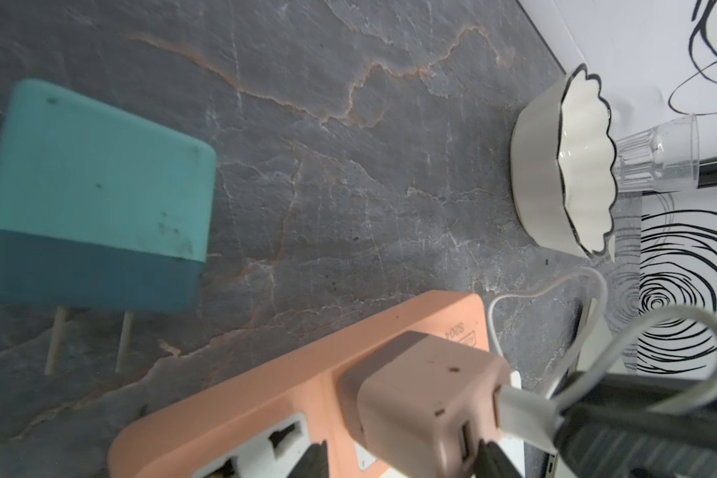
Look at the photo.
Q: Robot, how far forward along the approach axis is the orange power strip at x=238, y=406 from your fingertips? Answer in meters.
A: Approx. 0.01 meters.
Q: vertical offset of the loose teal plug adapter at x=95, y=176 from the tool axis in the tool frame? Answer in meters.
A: Shift 0.07 meters up.
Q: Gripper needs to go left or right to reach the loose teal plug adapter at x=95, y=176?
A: Left for the loose teal plug adapter at x=95, y=176.
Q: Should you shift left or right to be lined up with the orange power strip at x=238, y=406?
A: Looks like left.
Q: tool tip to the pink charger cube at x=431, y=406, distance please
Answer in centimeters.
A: approx 2 centimeters
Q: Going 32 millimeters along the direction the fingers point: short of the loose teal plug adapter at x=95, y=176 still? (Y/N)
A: N
